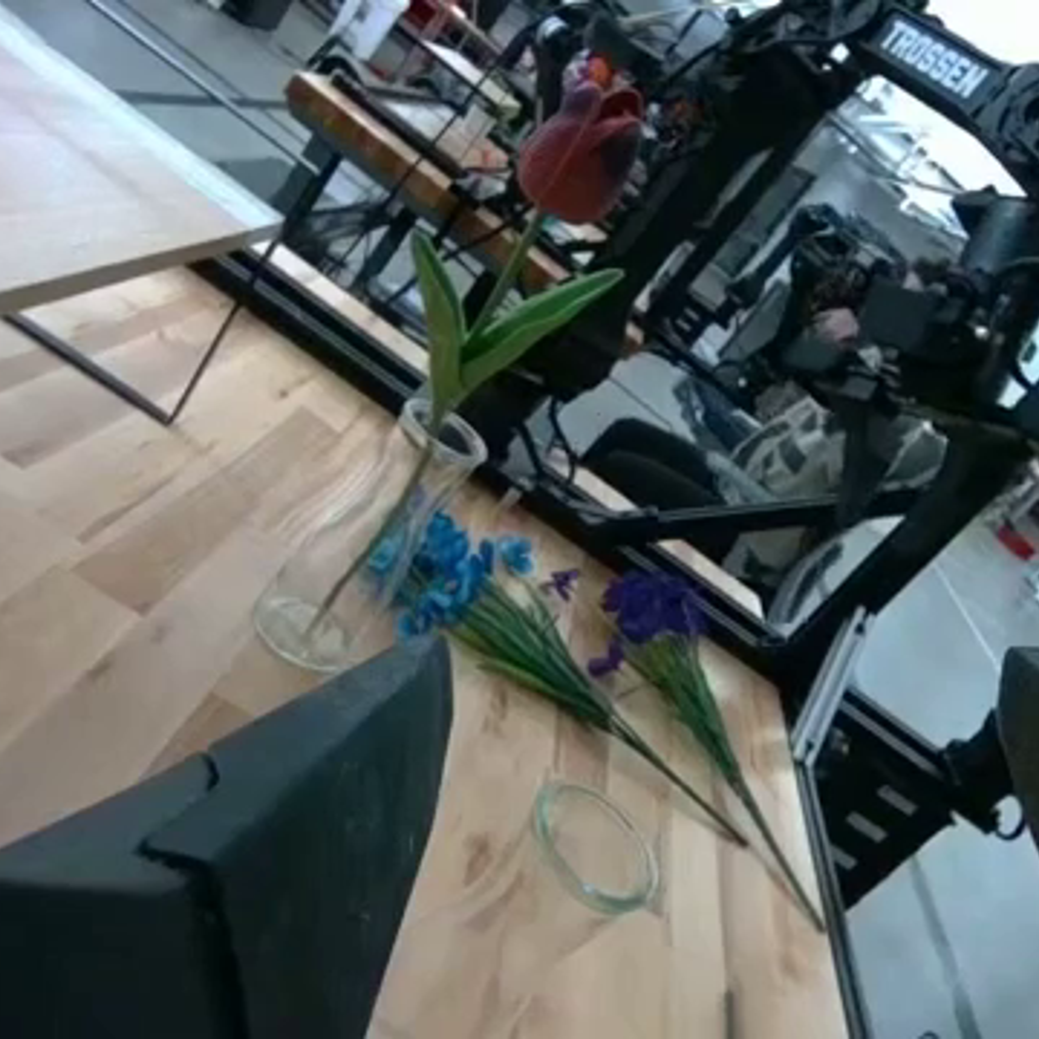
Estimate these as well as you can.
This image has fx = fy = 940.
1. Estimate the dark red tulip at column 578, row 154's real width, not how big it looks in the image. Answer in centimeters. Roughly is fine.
I'd estimate 3 cm.
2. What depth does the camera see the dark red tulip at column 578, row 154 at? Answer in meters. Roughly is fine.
The depth is 0.31 m.
